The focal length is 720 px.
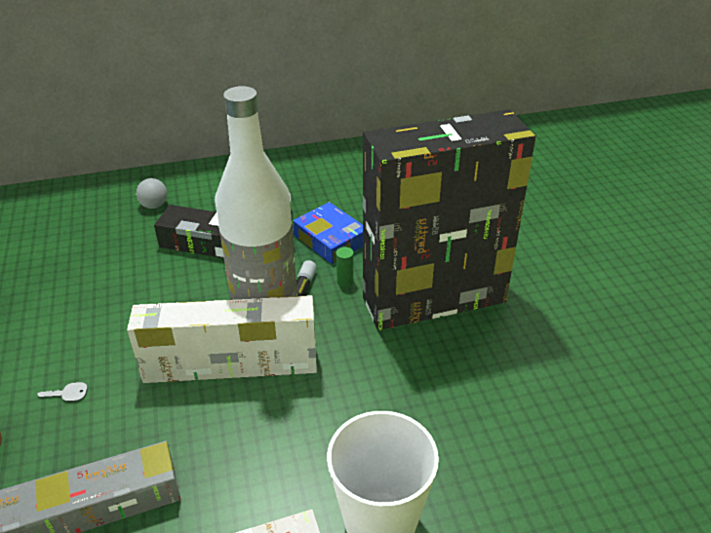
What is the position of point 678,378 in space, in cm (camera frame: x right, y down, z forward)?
(35.6, 12.4, 79.0)

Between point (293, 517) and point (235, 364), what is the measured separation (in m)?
0.190

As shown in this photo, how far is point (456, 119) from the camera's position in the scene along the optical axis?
0.755 meters

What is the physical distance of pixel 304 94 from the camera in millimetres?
1113

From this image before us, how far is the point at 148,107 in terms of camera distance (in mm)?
1063

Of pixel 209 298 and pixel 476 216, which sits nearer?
pixel 476 216

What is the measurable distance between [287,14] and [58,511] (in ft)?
2.348

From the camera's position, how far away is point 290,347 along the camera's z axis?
769mm

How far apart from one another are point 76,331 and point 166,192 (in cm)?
25.9

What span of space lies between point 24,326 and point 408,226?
1.551 ft

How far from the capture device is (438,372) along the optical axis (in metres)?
0.799

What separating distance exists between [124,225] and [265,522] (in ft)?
1.676

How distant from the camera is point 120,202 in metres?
1.048

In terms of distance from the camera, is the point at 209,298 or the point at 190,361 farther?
the point at 209,298

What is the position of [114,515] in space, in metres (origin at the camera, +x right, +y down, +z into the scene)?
(-0.220, 0.228, 0.660)

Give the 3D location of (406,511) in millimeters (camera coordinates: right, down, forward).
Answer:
(41, 196, 575)

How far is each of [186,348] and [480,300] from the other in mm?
349

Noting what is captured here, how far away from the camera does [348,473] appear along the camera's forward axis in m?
0.645

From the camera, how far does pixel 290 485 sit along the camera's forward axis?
2.272 feet

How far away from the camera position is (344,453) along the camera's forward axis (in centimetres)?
62.9
